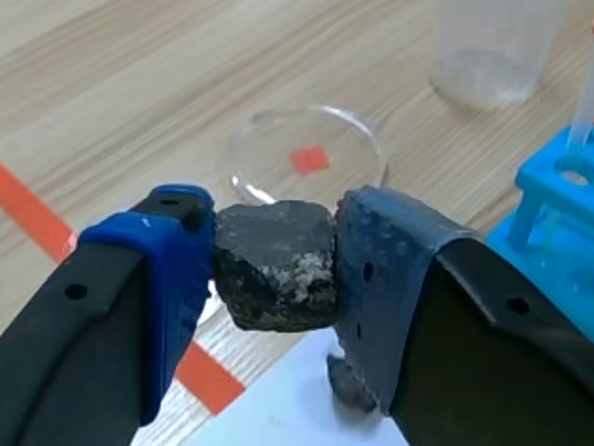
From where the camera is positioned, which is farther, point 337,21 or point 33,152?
point 337,21

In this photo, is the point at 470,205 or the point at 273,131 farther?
the point at 273,131

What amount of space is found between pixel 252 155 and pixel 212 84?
76 mm

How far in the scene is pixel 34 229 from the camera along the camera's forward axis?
0.402m

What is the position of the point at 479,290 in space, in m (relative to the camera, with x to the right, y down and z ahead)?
(0.024, 0.009, 0.102)

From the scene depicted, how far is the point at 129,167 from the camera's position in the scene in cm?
43.9

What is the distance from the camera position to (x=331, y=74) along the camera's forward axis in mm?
503

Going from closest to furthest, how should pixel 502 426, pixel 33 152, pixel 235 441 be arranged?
1. pixel 502 426
2. pixel 235 441
3. pixel 33 152

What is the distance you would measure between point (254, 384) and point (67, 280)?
252mm

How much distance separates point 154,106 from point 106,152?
0.050 meters

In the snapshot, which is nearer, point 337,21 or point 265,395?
point 265,395

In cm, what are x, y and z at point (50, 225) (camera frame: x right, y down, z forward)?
(-13.9, 0.2, 40.5)

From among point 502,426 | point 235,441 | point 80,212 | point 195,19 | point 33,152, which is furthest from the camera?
point 195,19

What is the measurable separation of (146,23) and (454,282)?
481 mm

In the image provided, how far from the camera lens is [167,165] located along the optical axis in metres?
0.441

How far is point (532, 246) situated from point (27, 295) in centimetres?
25.5

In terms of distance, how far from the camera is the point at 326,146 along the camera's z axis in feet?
1.489

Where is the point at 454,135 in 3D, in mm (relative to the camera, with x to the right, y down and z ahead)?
(93, -53, 465)

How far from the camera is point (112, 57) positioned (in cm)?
51.1

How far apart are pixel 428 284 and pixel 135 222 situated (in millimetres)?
46

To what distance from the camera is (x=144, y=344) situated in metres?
0.114

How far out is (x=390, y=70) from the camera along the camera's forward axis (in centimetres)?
50.8

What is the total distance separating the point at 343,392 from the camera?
327 mm
